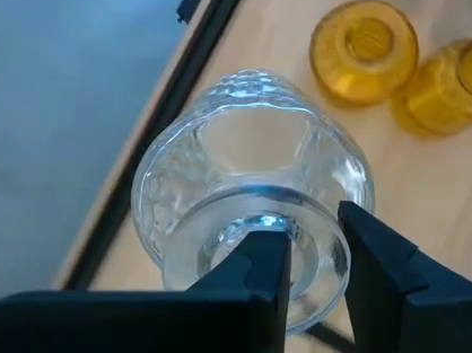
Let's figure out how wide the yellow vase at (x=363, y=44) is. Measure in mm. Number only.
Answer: 66
